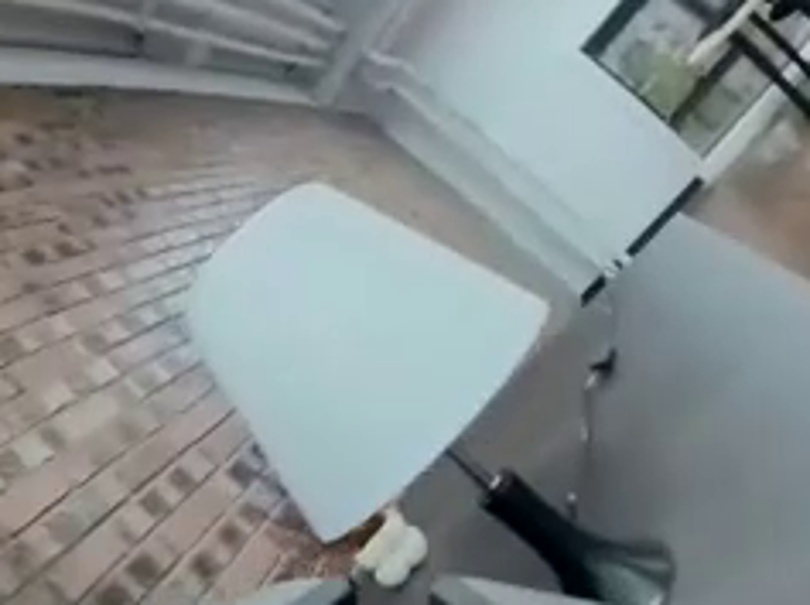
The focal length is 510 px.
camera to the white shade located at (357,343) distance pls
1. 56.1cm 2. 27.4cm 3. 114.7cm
2
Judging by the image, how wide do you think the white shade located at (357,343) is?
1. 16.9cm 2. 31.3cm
1
